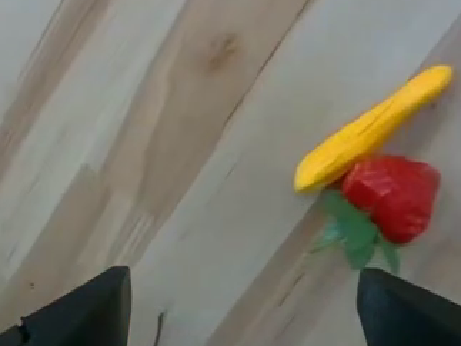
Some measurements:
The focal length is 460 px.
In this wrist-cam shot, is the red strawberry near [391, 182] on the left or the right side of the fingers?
right
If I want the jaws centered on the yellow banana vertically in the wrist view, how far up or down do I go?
22 mm up
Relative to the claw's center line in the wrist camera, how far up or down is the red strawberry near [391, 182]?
10 mm up
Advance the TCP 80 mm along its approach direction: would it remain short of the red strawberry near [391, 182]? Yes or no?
no
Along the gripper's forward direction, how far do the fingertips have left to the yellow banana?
about 67 mm
